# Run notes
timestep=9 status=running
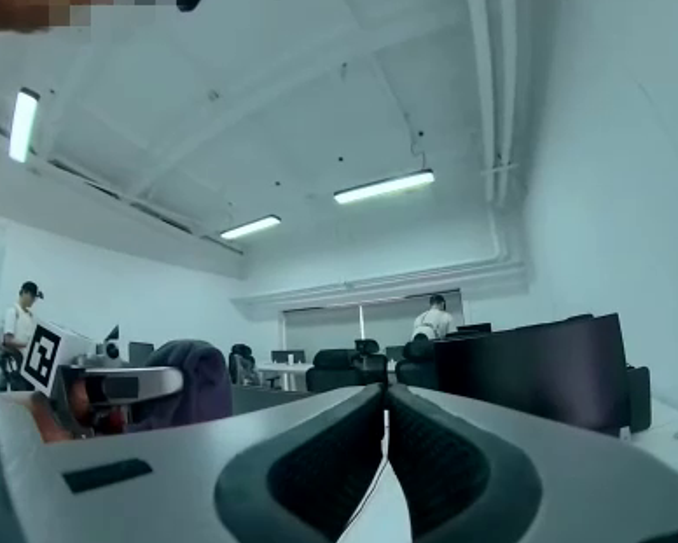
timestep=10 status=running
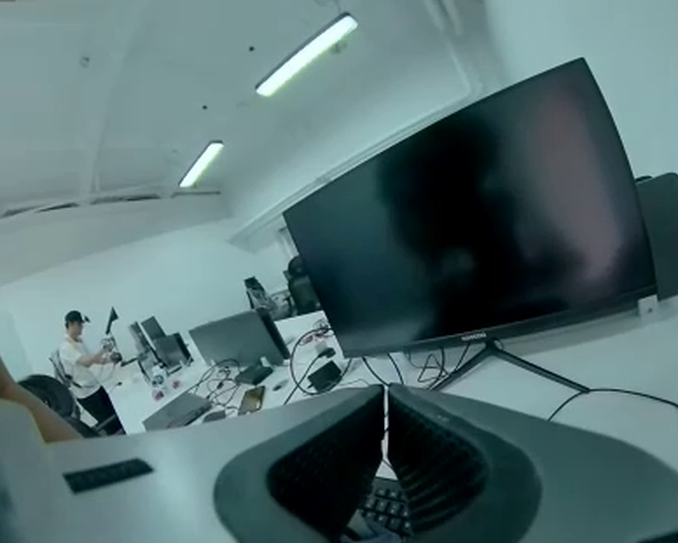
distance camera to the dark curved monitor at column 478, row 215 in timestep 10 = 0.35 meters
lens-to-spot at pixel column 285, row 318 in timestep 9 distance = 5.01 meters
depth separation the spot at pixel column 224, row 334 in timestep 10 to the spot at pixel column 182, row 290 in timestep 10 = 2.81 meters
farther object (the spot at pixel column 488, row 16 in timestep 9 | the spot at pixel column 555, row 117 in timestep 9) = the spot at pixel column 555, row 117 in timestep 9
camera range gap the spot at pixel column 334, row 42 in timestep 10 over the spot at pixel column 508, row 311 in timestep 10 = 1.56 meters
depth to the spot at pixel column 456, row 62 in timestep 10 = 2.10 meters
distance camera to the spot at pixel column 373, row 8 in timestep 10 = 1.99 meters
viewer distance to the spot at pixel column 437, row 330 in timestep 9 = 2.48 meters
